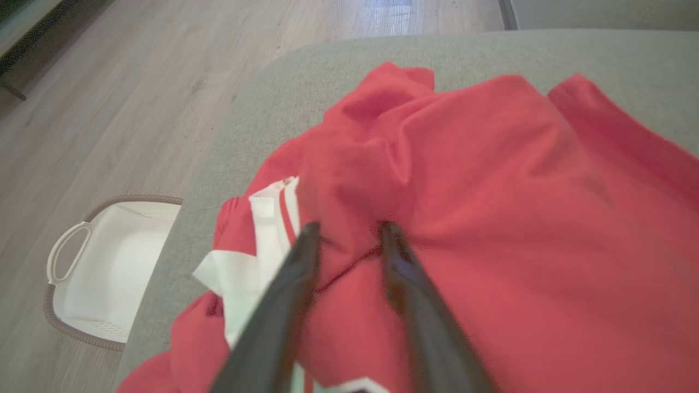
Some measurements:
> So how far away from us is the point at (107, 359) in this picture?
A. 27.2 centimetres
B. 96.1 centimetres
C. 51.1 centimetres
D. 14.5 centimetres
C
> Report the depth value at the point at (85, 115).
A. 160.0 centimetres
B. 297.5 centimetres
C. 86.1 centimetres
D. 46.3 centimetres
C
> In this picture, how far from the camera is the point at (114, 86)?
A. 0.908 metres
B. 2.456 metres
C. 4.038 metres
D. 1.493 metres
A
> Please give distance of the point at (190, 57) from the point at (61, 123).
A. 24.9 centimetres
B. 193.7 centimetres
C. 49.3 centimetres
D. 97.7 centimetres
C
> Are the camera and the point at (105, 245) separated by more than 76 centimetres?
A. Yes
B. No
B
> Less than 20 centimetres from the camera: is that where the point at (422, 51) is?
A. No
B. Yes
A
